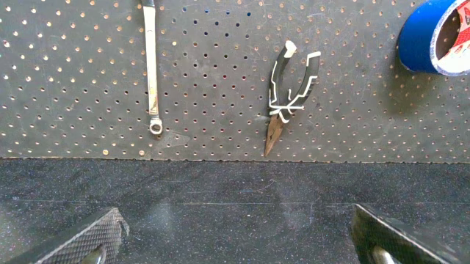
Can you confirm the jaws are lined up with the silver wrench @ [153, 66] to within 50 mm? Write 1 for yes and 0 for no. 0
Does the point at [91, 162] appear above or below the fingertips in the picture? Above.
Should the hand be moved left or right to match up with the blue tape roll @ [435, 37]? Right.
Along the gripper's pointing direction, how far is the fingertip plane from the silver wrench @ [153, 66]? 229 mm.
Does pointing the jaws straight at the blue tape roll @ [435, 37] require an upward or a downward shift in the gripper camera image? Up.
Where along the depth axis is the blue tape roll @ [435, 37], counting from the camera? 268 mm.
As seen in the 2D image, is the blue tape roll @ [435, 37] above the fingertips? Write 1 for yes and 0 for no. 1.
